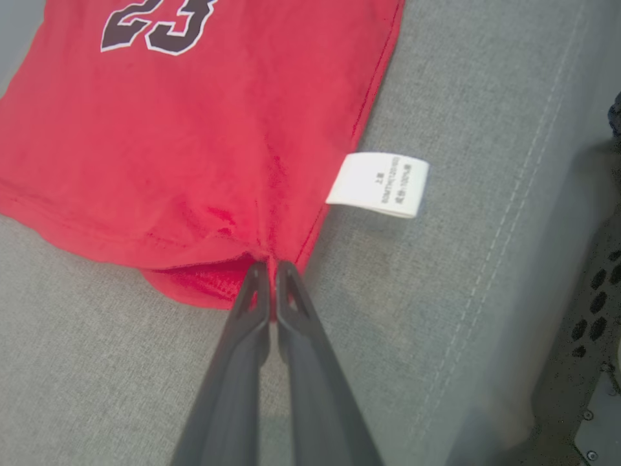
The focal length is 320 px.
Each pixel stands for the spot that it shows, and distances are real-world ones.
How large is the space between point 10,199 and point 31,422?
135 millimetres

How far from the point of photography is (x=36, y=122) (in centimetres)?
19.7

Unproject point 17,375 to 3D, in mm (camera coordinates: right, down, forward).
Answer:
(-166, 82, 163)

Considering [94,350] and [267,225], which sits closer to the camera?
[267,225]

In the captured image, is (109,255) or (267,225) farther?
(109,255)

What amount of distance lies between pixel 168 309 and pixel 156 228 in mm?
41

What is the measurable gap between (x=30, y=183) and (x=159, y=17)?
0.136 m

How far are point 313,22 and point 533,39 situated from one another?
4.47 inches

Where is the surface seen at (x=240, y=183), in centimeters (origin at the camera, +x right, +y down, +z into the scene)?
(-3.1, -2.2, 14.3)

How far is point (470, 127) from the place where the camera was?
0.157m

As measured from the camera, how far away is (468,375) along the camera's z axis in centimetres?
14.2

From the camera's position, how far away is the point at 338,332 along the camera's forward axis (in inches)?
5.59

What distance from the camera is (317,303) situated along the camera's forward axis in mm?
145

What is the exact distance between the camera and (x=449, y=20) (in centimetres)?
17.0

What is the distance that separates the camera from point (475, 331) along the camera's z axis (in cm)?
14.4

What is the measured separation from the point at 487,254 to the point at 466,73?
0.089 meters

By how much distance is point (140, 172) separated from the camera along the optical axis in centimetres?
16.3

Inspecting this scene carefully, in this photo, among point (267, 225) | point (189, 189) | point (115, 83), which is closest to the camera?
point (267, 225)

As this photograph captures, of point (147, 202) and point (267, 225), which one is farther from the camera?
point (147, 202)

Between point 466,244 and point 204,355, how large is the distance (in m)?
0.129

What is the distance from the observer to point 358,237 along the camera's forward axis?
5.93 inches

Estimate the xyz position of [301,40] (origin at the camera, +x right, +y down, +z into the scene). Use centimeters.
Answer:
(-0.4, -10.1, 16.5)

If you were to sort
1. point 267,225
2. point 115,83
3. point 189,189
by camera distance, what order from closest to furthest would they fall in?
1. point 267,225
2. point 189,189
3. point 115,83
